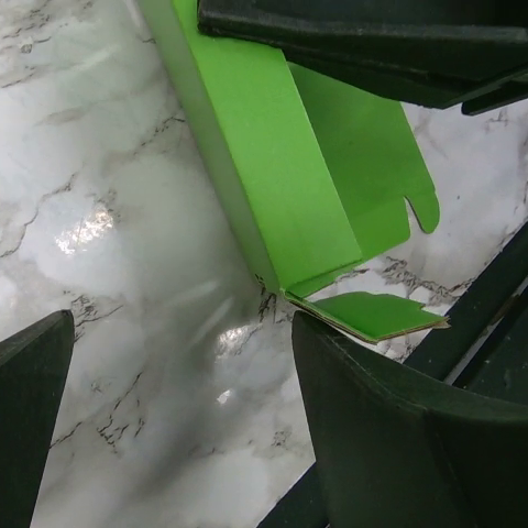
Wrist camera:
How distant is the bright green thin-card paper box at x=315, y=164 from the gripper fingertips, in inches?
The bright green thin-card paper box at x=315, y=164 is 3 in away.
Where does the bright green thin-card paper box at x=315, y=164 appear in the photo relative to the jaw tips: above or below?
In the photo, the bright green thin-card paper box at x=315, y=164 is above the jaw tips.
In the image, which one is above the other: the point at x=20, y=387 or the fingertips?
The fingertips appear above the point at x=20, y=387 in the image.
